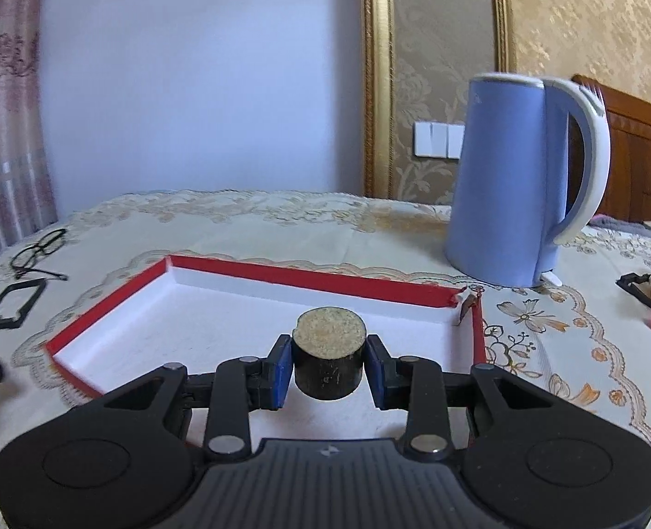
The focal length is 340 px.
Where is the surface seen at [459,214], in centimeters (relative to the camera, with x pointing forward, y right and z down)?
(38.4, 15.8, -5.8)

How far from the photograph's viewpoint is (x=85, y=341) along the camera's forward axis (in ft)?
0.835

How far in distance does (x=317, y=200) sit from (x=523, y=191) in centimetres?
40.4

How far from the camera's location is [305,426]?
0.205m

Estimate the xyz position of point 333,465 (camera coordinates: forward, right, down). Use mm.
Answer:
(52, 1, 34)

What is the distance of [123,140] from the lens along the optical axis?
0.963m

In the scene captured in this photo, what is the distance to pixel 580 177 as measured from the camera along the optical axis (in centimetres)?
78.2

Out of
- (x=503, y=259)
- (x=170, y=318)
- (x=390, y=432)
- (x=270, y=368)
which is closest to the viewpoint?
(x=270, y=368)

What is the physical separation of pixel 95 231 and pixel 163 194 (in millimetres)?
237

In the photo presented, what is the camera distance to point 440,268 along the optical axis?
39.9cm

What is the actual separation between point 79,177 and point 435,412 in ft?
4.570

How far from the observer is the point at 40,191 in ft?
3.322

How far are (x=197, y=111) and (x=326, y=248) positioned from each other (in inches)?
29.48

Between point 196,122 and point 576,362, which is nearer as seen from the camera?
point 576,362

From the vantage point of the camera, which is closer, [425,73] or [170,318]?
[170,318]

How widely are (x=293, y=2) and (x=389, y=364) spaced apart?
3.346ft

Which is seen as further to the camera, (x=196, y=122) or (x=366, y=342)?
(x=196, y=122)

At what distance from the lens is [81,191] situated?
1.051 meters

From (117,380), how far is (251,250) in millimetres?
258

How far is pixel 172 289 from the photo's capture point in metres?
0.360

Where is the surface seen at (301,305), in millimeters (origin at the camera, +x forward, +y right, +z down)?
(327, -23, 39)

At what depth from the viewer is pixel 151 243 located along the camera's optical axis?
48.7cm

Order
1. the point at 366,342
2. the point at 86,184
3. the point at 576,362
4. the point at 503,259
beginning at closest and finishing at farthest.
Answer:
1. the point at 366,342
2. the point at 576,362
3. the point at 503,259
4. the point at 86,184
